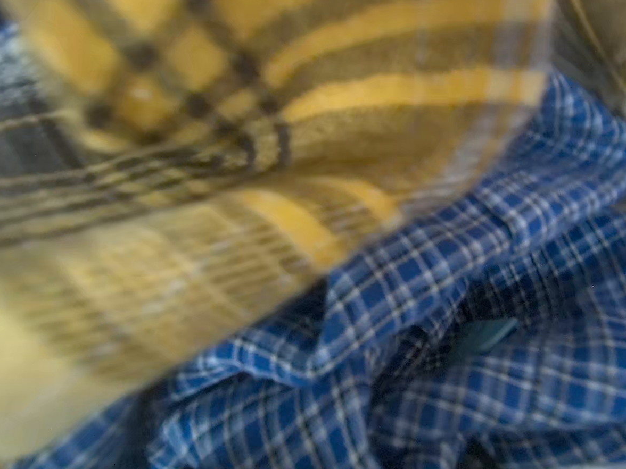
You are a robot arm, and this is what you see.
Q: Should the arm shift up or down, in the image from its camera, to be aimed at the plaid seen at (326, 413)?
A: I'd say up.
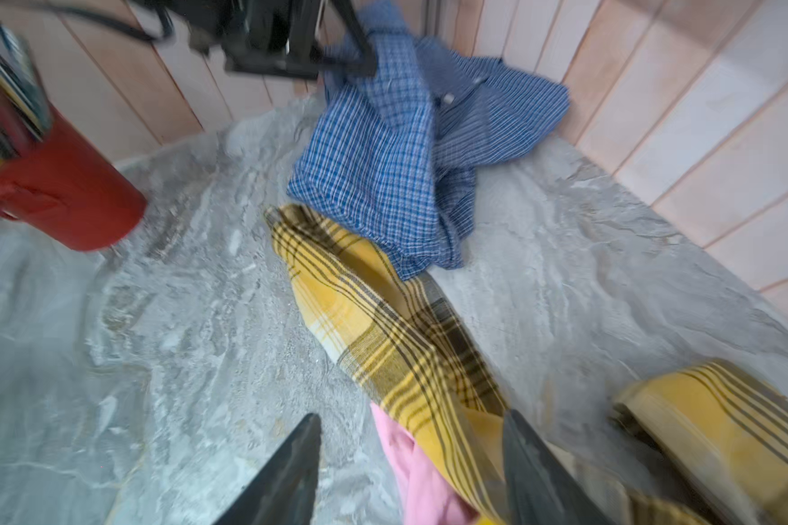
Q: Should the arm shift up or down, in the image from its camera, to be aimed at the cloth seen at (406, 155)?
A: I'd say up.
